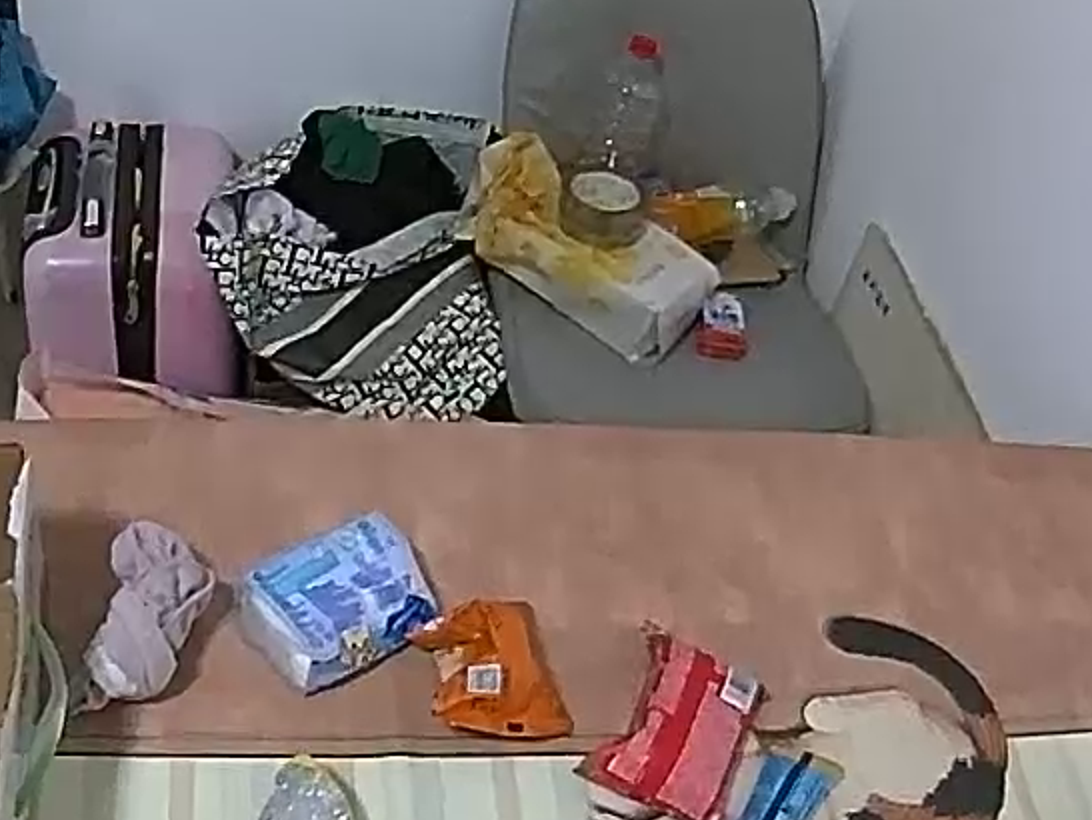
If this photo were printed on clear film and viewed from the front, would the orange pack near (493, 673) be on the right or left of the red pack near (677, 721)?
left

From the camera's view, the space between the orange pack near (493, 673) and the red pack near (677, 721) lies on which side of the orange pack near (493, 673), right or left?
right

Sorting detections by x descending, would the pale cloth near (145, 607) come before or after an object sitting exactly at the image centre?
after

